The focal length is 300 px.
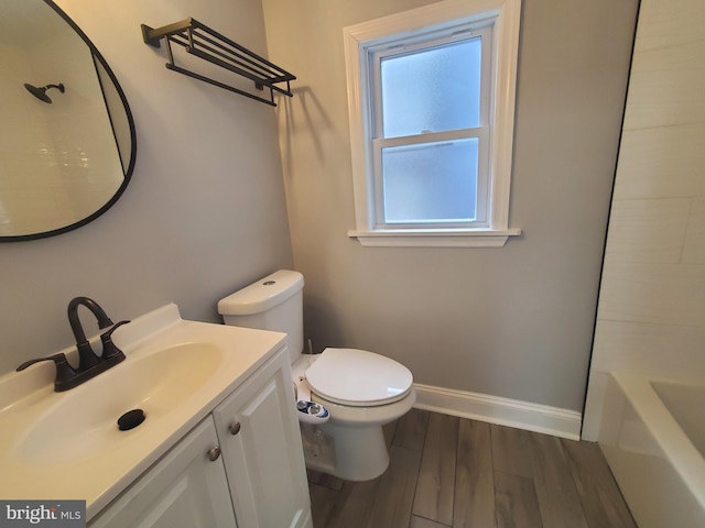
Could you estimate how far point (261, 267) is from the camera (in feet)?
4.85

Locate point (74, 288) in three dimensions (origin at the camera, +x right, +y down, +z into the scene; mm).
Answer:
(-752, 67, 799)

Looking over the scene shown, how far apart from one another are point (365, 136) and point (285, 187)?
0.51 meters

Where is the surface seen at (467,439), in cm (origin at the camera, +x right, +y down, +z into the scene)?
(58, 88, 148)

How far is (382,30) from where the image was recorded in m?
1.27

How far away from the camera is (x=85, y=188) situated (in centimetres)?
82

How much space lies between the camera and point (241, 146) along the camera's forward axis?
134 cm

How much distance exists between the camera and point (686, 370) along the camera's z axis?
120 centimetres

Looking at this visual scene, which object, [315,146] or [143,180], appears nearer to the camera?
[143,180]

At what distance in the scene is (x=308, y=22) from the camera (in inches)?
54.3

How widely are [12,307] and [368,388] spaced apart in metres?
1.07

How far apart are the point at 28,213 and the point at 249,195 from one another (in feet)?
2.51

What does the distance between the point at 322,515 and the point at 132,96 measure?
1652 mm

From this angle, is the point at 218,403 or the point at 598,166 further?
the point at 598,166

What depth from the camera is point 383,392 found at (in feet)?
3.81

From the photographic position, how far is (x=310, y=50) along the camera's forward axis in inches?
55.5

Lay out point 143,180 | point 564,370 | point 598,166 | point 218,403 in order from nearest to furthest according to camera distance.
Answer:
point 218,403, point 143,180, point 598,166, point 564,370

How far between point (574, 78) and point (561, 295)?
87 centimetres

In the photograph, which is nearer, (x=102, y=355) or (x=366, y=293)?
(x=102, y=355)

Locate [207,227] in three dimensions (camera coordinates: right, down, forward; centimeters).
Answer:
(-57, -15, 117)

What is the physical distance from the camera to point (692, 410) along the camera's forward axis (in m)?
1.19

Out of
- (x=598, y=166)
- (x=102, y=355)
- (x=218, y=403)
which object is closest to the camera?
(x=218, y=403)

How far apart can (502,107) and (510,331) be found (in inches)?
39.7
